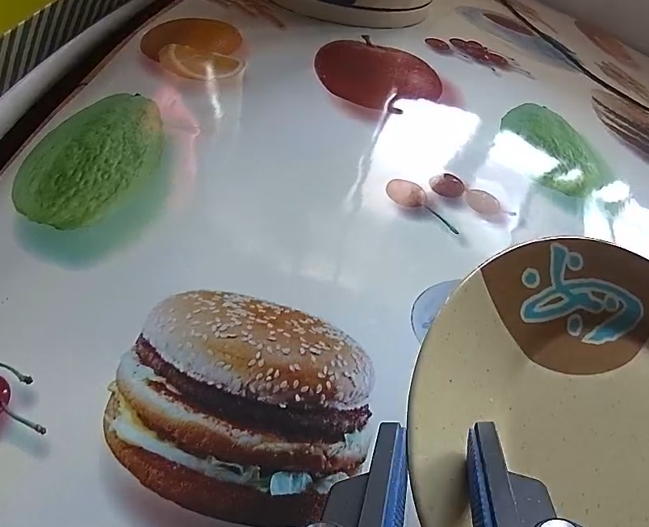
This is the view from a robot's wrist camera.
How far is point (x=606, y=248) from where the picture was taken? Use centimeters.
15.3 cm
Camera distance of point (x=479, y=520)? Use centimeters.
8.0 cm
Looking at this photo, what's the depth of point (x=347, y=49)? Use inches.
12.2 in
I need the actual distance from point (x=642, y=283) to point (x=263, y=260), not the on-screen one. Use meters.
0.148 m
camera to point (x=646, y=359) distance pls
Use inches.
5.7 in
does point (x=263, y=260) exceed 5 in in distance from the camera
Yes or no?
yes
